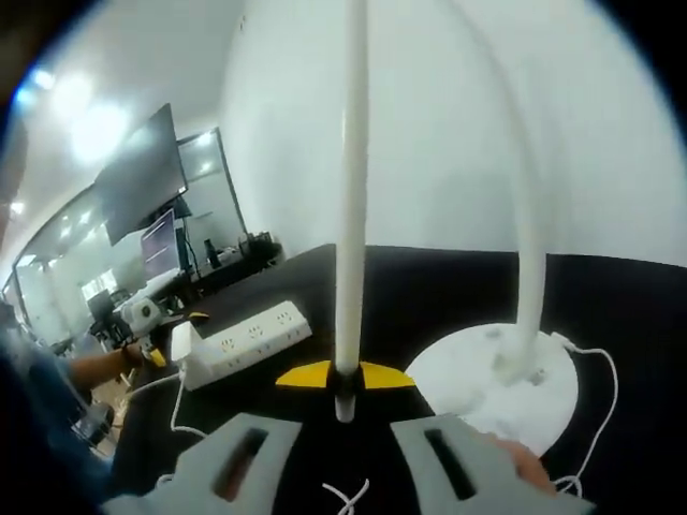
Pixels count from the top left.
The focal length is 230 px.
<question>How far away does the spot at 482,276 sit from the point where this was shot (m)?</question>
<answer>roughly 0.296 meters</answer>
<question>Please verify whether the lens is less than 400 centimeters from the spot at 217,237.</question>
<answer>yes</answer>
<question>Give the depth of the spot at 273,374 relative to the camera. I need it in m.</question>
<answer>roughly 0.228 meters</answer>
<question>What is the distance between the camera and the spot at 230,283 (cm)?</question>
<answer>roughly 138.4 centimeters</answer>
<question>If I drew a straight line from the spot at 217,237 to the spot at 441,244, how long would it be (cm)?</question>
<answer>roughly 276.6 centimeters</answer>
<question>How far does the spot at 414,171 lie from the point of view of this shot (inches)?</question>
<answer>roughly 17.6 inches</answer>
